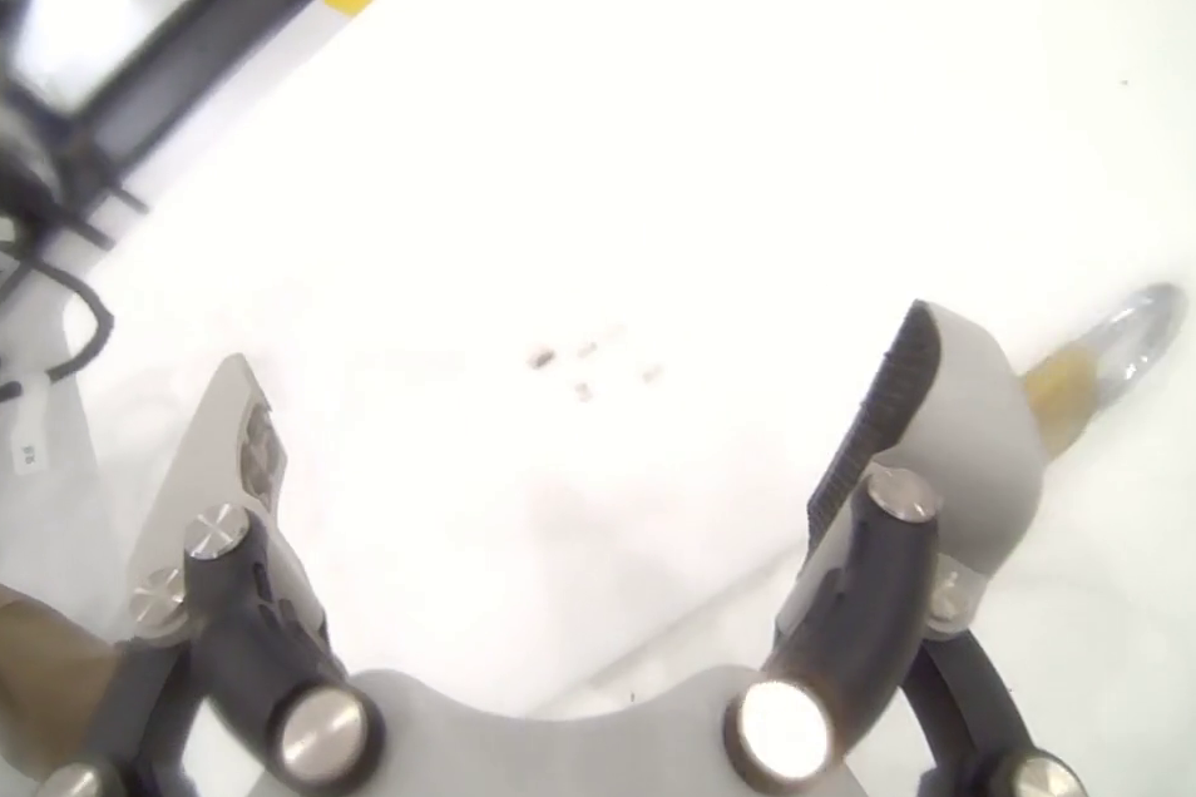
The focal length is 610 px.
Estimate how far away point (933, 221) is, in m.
0.22
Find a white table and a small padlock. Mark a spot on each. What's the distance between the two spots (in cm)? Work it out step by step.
White table: at (737, 63), depth: about 28.5 cm
Small padlock: at (1101, 367), depth: about 17.7 cm
Offset across the image: about 16.1 cm
Depth offset = 28.5 - 17.7 = 10.8 cm
Straight-line distance = sqrt(offset across the image^2 + depth offset^2) = sqrt(16.1^2 + 10.8^2) = 19.4 cm
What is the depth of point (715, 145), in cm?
26.7
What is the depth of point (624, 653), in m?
0.19
